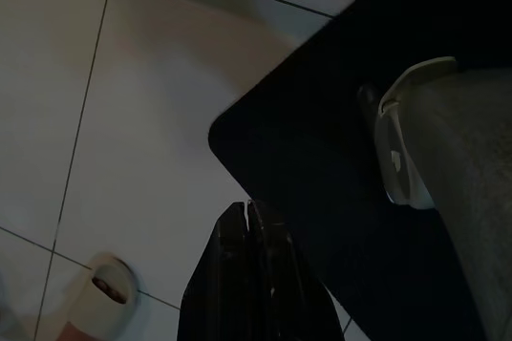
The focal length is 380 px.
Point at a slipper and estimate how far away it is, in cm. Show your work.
Position in the image: (96, 313)
Opposite edges: (90, 335), (123, 262)
Size in pixels = sqrt((123 - 90)^2 + (335 - 262)^2) = 80 px
Physical size: about 13.4 cm
Depth = focal length * physical size / size in pixels = 380 * 13.4 / 80 = 63.6 cm
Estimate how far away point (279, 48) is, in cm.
55.5
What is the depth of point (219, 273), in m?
0.074
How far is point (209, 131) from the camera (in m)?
0.596
